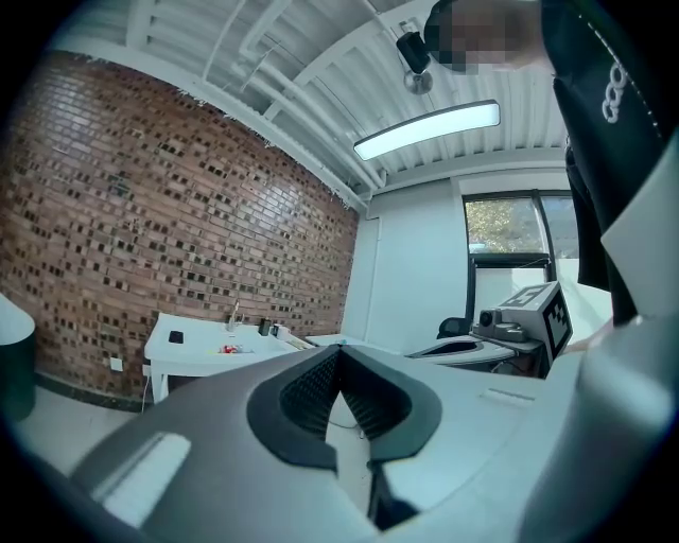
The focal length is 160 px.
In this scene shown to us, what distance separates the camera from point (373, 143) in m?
1.19

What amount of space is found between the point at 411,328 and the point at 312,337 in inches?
40.81

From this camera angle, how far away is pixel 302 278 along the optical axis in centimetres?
162.1

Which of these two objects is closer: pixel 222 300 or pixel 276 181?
pixel 222 300

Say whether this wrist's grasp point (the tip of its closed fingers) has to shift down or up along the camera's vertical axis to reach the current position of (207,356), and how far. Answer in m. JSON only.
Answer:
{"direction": "down", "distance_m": 0.359}

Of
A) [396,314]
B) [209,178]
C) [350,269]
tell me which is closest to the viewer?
[209,178]

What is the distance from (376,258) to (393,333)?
3.055ft

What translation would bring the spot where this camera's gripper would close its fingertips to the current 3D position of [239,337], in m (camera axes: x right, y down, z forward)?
(-0.750, 0.459, 0.904)

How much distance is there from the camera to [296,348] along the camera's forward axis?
108.4cm

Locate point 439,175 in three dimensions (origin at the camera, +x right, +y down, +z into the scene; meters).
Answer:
(1.196, -1.119, 1.575)

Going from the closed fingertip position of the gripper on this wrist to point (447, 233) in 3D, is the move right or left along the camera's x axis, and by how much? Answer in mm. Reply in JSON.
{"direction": "right", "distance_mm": 1127}

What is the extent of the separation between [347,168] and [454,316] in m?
2.26

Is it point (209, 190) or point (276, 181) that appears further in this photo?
point (276, 181)

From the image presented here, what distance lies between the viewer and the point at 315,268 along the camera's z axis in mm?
1756

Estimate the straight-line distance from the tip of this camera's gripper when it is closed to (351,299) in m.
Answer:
2.02

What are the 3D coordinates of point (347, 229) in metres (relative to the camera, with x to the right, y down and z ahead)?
(0.106, -0.544, 2.179)

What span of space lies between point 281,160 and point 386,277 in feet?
5.62

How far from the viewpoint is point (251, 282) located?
1.22 metres

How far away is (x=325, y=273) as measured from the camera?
1.86m

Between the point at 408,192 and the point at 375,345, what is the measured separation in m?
1.97

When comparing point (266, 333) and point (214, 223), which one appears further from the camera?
point (266, 333)

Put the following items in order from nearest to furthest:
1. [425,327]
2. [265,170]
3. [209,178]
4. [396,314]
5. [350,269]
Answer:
[209,178] → [265,170] → [425,327] → [396,314] → [350,269]

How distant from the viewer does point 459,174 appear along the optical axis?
1449mm

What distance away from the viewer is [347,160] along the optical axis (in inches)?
63.60

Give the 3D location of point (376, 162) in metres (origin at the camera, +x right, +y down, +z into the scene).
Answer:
(0.483, -1.416, 1.879)

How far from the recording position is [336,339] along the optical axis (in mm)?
1718

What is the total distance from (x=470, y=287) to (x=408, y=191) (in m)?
1.41
